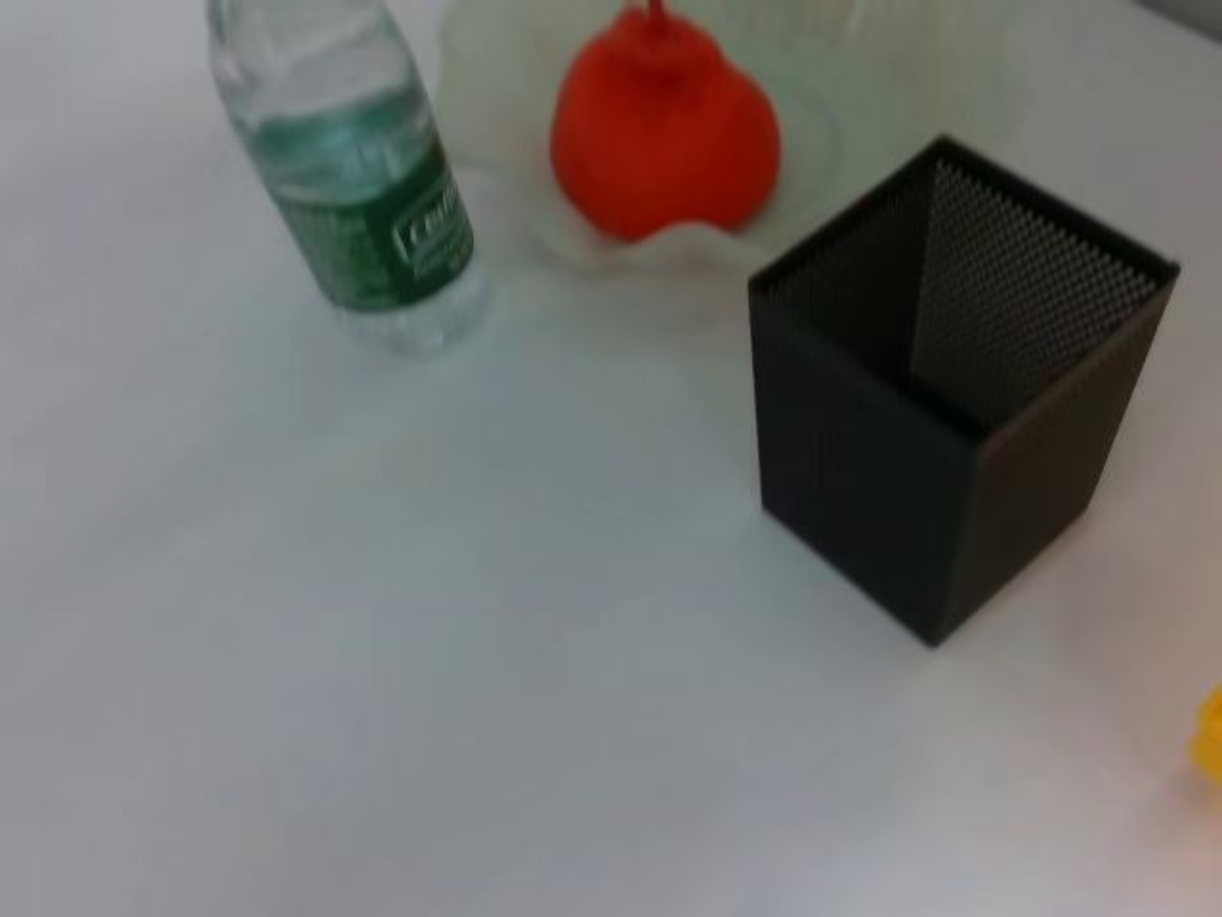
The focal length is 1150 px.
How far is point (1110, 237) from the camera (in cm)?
27.8
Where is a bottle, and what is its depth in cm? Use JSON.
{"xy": [354, 191], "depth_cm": 36.2}
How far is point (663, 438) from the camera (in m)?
0.392
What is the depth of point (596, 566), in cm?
36.8
